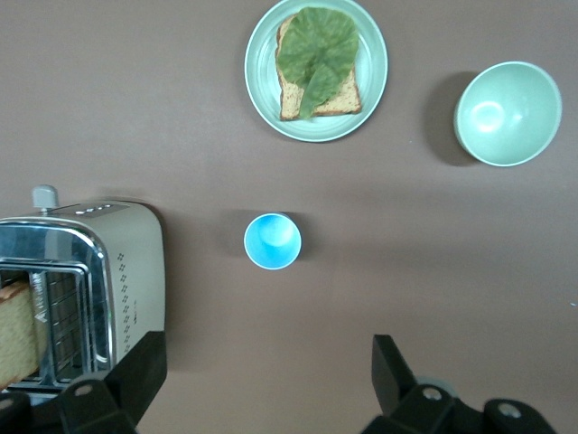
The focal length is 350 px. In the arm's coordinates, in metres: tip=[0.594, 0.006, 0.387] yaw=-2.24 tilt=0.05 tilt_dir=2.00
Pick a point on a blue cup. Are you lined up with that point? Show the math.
Blue cup: at (272, 235)
Going straight down, the gripper lands at: (291, 228)
Gap right in the image ≈ -0.031 m
Gap up in the image ≈ -0.011 m
Image right, in the arm's axes = (cos(yaw), sin(yaw)) = (cos(-2.24), sin(-2.24)) = (-0.620, -0.784)
Image up, in the arm's axes = (-sin(yaw), cos(yaw)) = (0.784, -0.620)
Move = gap right * image right + gap up * image up = -0.031 * (-0.620, -0.784) + (-0.011) * (0.784, -0.620) = (0.011, 0.031) m
Goal = tip + move = (0.594, 0.006) + (0.011, 0.031) = (0.605, 0.037) m
Distance to move = sqrt(0.011^2 + 0.031^2) = 0.033 m
Lined up (within 0.02 m)? 0.033 >= 0.02, so no
